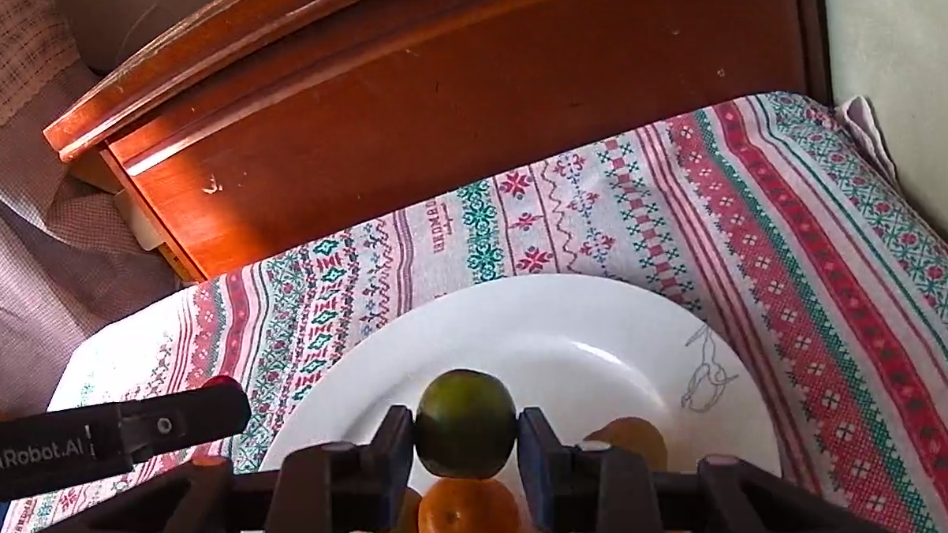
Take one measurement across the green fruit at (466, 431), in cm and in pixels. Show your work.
Actual span ≈ 2.6 cm
Edges: (466, 370), (466, 478)
Span in the image = 478 − 370 = 108 px
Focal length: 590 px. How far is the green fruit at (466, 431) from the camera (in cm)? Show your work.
Distance from the camera = focal length × actual span / span in the image = 590 × 2.6 / 108 = 14.2 cm
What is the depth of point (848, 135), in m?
0.263
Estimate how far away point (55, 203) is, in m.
0.491
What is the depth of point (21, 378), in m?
0.529
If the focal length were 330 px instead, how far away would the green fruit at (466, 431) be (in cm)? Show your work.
Distance from the camera = focal length × actual span / span in the image = 330 × 2.6 / 108 = 7.9 cm
